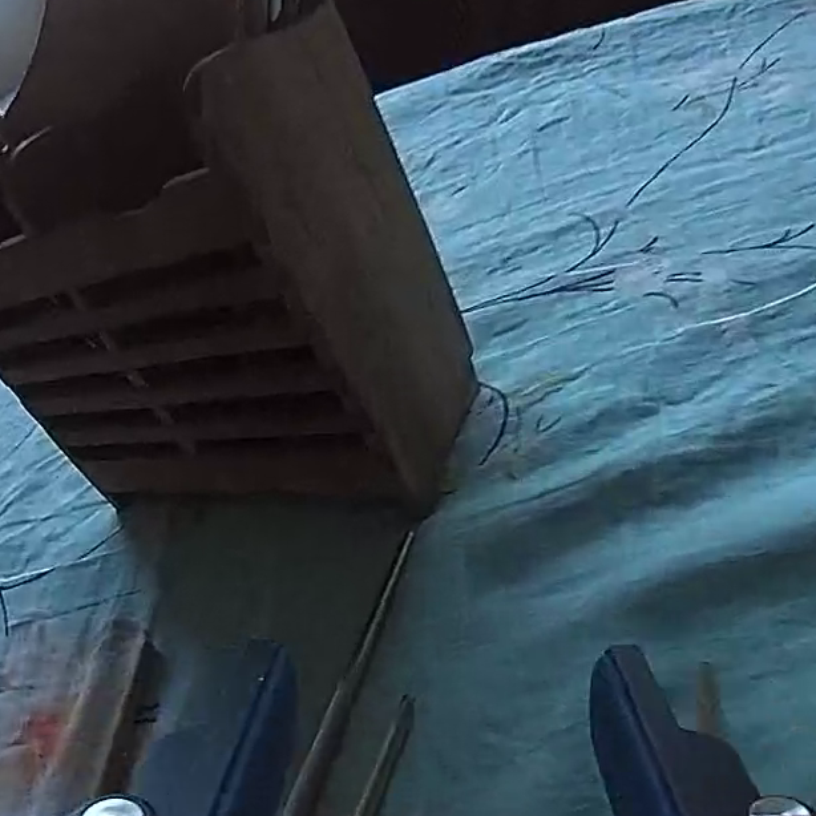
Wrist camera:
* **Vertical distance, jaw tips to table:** 5 centimetres
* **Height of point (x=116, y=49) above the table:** 14 centimetres
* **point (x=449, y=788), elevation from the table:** 0 centimetres
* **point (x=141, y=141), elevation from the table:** 12 centimetres
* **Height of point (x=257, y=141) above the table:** 11 centimetres
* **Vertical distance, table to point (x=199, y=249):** 10 centimetres
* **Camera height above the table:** 16 centimetres
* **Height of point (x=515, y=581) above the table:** 0 centimetres
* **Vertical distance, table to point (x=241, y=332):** 7 centimetres
